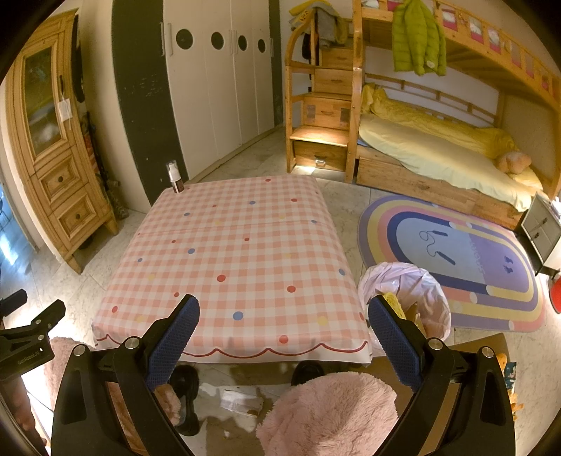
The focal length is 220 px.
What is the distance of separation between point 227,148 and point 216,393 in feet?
5.91

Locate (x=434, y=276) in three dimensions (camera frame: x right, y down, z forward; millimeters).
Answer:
(698, 174, 814)

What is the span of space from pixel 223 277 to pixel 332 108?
1.61 meters

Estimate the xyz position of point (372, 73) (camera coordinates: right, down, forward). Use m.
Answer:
(1.043, -1.951, 1.834)

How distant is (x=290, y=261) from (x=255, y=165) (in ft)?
4.97

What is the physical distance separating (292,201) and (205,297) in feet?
0.98

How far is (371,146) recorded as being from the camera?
3.900 feet

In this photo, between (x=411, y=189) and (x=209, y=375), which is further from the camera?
(x=411, y=189)

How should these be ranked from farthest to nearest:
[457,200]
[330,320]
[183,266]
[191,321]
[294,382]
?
[457,200]
[294,382]
[183,266]
[330,320]
[191,321]

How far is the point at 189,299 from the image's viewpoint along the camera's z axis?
0.330 ft

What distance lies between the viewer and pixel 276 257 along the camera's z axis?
374 millimetres

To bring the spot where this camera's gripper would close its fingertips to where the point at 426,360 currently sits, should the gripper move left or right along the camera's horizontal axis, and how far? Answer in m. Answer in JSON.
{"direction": "right", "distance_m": 0.053}

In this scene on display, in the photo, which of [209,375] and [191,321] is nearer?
[191,321]

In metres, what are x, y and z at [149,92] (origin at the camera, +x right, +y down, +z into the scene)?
(-0.772, -0.841, 0.849)

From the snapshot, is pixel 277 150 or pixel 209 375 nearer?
pixel 209 375

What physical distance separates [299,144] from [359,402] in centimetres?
163.0

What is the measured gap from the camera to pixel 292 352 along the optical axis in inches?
10.38

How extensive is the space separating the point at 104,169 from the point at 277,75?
2190 millimetres

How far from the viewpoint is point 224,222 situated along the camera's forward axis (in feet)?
1.50

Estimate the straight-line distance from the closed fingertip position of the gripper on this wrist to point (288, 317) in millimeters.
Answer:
175

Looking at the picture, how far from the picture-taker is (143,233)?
441 mm

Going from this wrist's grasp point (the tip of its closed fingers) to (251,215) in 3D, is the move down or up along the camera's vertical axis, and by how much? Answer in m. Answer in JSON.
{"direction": "up", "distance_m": 0.087}

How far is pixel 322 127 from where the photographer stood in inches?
61.72

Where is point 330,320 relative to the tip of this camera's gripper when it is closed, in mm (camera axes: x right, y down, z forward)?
(65, 77, 153)

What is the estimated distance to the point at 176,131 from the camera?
3.843 feet

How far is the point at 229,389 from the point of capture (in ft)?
1.78

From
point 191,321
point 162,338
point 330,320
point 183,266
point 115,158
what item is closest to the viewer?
point 162,338
